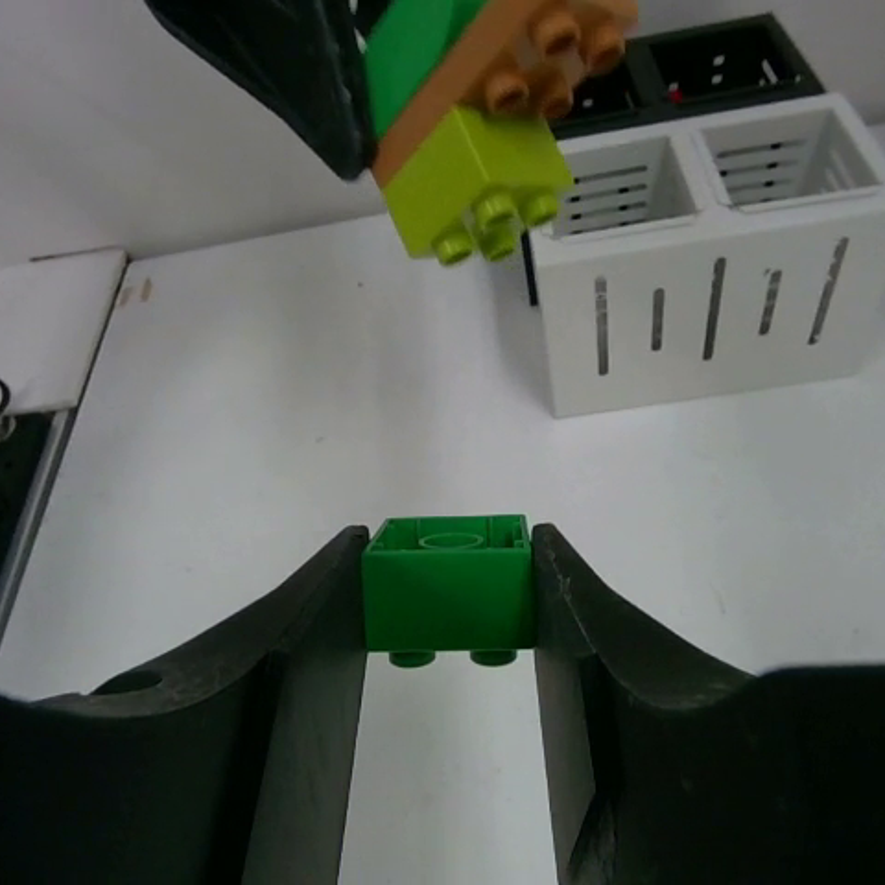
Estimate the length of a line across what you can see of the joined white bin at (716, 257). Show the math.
True span ≈ 16.2 cm
Edges: (706, 116), (745, 389)
Apparent span = √((745 − 706)² + (389 − 116)²) = 276 px
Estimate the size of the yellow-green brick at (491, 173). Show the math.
True span ≈ 4.3 cm
Edges: (410, 255), (543, 122)
Apparent span = √((543 − 410)² + (255 − 122)²) = 188 px
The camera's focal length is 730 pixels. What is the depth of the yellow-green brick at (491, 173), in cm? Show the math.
Distance from the camera = focal length × true span ÷ apparent span = 730 × 4.3 ÷ 188 = 16.7 cm
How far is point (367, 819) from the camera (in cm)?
34.7
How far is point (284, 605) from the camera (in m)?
0.101
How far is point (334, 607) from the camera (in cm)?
10.8
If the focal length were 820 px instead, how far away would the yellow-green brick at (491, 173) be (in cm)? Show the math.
Distance from the camera = focal length × true span ÷ apparent span = 820 × 4.3 ÷ 188 = 18.8 cm
